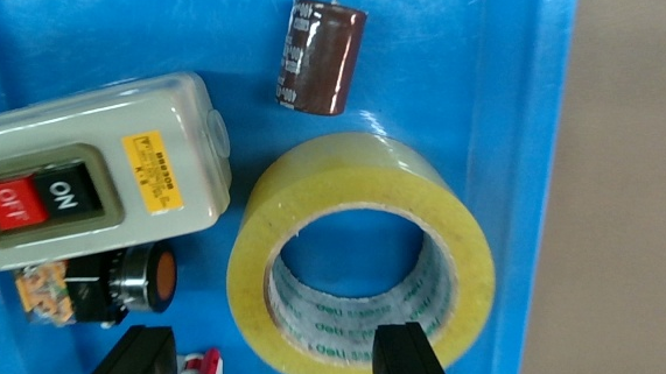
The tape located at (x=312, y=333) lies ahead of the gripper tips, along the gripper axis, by 4.2 cm.
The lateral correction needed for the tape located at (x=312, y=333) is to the right.
